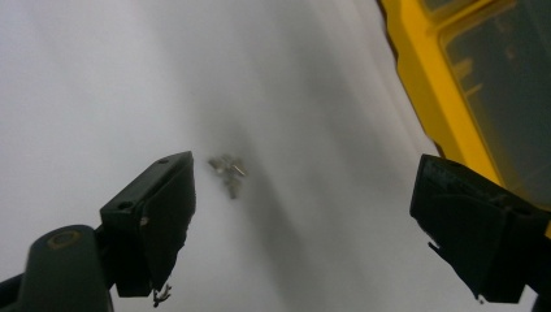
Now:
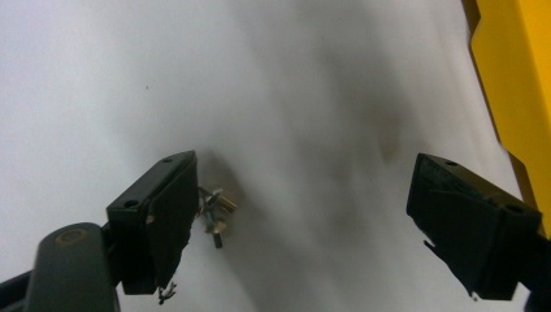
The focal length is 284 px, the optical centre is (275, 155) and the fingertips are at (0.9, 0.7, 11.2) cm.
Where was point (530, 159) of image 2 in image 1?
[444, 143]
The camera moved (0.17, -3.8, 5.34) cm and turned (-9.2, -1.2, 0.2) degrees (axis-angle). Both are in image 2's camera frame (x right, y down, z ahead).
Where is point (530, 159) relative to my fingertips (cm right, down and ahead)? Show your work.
In image 1: (444, 143)
Lens distortion: small
Without the rotation = (444, 143) rotated by (9.2, 1.2, -0.2) degrees = (456, 96)
Disparity in x = 456 - 530 = -74 px
Pixels from centre = 456 - 275 = 181 px
Depth = (focal length * move right - pixels from centre * move ahead) / disparity = (284 * 0.17 - 181 * 5.34) / (-74) = (48.28 - 966.54) / (-74) = -918.26 / (-74) = 12.4 cm
Right of the camera ≈ 11.3 cm
Down from the camera ≈ 0.2 cm
Offset = (right, down, depth) - fingertips = (11.3, 0.2, 12.4) - (0.9, 0.7, 11.2) = (10.4, -0.5, 1.2) cm
Between the fingers? no
